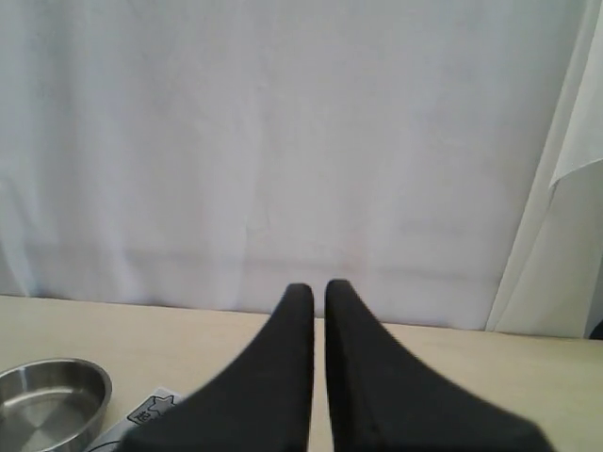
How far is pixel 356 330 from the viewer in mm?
88

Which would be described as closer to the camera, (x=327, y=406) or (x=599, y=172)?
(x=327, y=406)

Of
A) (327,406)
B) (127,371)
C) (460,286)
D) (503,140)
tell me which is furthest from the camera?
(460,286)

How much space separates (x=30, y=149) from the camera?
2.679 ft

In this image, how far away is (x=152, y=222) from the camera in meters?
0.848

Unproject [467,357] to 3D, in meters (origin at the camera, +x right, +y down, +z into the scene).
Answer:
(0.286, 0.257, 0.800)

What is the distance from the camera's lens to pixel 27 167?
32.54 inches

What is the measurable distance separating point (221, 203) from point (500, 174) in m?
0.482

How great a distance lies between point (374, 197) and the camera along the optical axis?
81.2cm

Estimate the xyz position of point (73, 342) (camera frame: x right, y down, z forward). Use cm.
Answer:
(-37.6, 22.5, 77.9)

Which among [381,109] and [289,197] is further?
[289,197]

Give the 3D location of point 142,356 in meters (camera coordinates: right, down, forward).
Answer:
(-0.254, 0.240, 0.753)

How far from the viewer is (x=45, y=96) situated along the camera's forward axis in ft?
2.581

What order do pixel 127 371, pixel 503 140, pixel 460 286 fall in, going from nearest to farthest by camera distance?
pixel 127 371 < pixel 503 140 < pixel 460 286

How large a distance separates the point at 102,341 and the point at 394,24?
0.699 meters

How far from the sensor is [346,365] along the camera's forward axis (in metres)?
0.078

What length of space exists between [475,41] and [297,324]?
0.741 m

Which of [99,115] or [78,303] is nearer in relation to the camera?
[99,115]

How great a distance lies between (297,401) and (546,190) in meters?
0.830

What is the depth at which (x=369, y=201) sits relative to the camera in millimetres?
815

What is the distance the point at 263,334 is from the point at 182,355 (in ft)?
2.388

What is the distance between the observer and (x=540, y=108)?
29.49 inches

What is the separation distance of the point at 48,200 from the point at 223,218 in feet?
1.040
